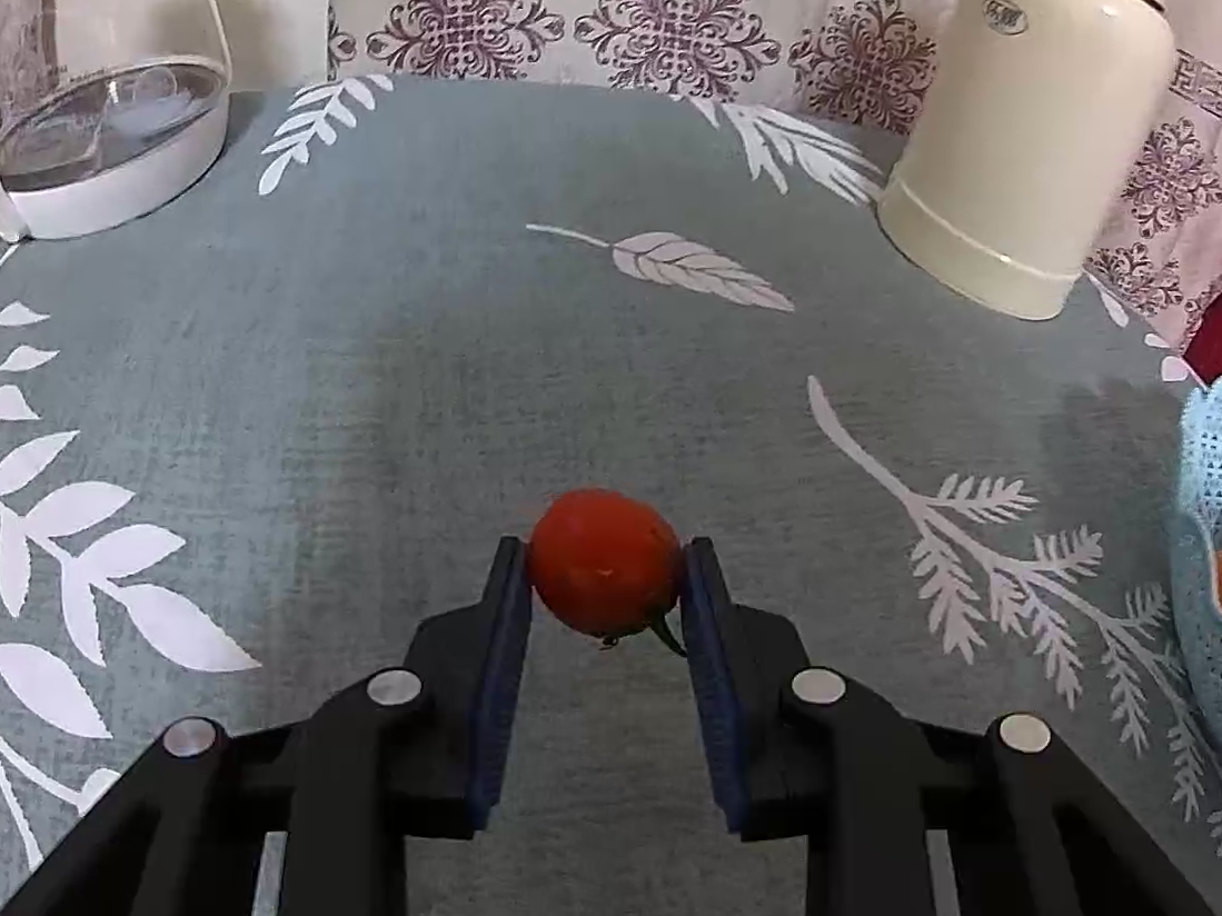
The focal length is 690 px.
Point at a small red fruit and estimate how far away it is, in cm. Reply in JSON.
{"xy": [605, 563], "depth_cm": 11.3}
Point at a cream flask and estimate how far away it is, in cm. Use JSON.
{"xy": [1042, 85], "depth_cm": 24.4}
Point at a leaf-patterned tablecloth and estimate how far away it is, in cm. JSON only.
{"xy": [341, 374], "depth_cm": 20.8}
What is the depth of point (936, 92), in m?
0.300
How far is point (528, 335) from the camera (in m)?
0.233
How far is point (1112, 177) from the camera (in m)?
0.265
